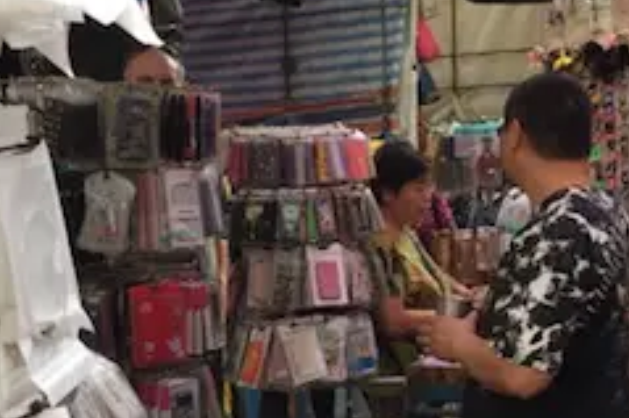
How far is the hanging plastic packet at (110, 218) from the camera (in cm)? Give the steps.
Endpoints: (112, 171), (101, 255)
Physical span ≈ 22.9 cm
Span in pixels = √((112 - 101)² + (255 - 171)²) = 85 px
Focal length ≈ 1460 px
Depth = focal length · physical span / span in pixels = 1460 · 22.9 / 85 = 393.3 cm
